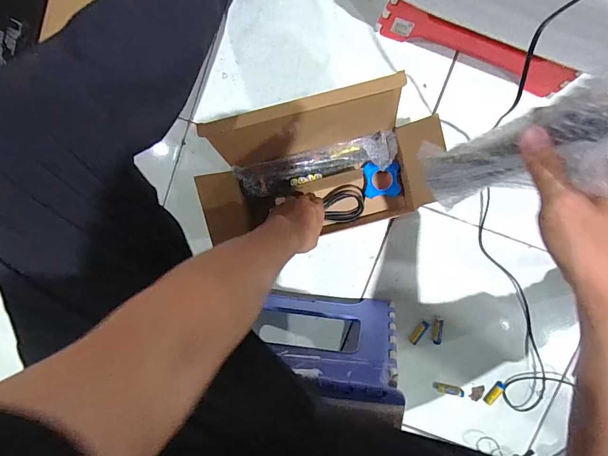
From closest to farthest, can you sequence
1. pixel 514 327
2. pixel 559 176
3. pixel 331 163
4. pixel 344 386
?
pixel 559 176
pixel 344 386
pixel 331 163
pixel 514 327

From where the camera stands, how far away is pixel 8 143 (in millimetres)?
329

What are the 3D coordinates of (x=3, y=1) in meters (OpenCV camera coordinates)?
(-0.475, -0.358, 0.606)

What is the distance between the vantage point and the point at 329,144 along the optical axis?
60.0cm

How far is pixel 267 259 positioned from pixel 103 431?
22.1cm

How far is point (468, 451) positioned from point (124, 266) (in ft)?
1.13

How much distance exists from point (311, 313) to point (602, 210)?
0.46 metres

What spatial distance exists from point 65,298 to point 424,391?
63.6 cm

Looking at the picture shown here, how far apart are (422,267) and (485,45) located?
0.38 metres

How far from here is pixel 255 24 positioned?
0.66 metres

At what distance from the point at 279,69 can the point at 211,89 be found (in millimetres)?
129

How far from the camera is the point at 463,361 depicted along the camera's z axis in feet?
2.31

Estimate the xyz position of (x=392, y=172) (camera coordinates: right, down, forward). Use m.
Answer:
(0.153, -0.096, 0.643)

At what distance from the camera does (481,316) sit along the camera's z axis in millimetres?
695

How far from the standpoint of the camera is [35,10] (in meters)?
0.66

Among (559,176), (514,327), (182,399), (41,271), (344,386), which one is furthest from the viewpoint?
(514,327)

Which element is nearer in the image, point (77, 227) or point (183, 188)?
point (77, 227)

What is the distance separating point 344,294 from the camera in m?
0.70

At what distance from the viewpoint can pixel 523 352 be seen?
693 millimetres

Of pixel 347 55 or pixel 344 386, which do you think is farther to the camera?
pixel 347 55

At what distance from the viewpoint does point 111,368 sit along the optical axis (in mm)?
189

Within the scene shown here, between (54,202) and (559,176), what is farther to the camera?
(54,202)

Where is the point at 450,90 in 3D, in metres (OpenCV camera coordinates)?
(0.255, -0.239, 0.646)
